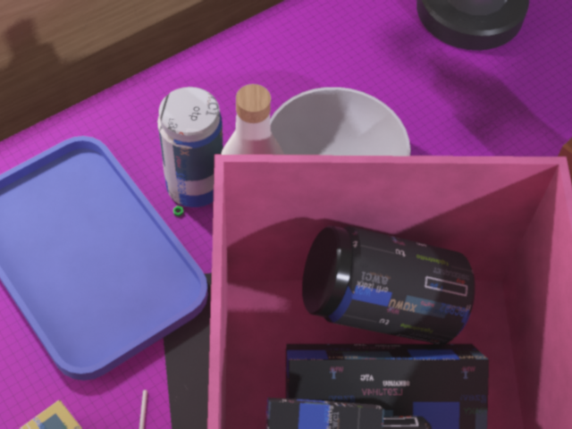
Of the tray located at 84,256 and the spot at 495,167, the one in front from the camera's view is the spot at 495,167.
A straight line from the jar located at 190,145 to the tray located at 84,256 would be 17 cm long.
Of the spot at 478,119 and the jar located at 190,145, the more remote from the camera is the spot at 478,119.
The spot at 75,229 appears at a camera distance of 103 cm.
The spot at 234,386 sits 95 cm from the camera.
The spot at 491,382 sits 96 cm from the camera.
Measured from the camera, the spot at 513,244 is 95 cm away.
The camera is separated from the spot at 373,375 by 85 cm.
